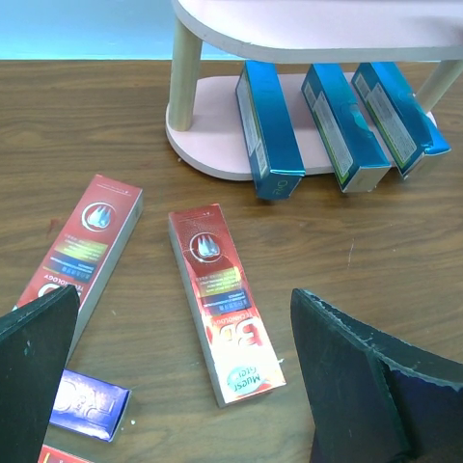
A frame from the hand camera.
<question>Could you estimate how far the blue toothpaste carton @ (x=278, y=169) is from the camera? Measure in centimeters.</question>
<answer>39.9 cm</answer>
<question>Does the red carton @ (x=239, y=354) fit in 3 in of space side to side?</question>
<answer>yes</answer>
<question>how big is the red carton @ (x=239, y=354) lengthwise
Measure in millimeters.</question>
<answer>190 mm</answer>
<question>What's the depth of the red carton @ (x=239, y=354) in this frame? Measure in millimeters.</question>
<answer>332 mm</answer>
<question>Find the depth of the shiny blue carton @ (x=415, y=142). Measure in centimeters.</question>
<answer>45.5 cm</answer>
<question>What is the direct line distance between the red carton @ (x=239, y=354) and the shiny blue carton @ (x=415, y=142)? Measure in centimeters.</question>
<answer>33.8 cm</answer>
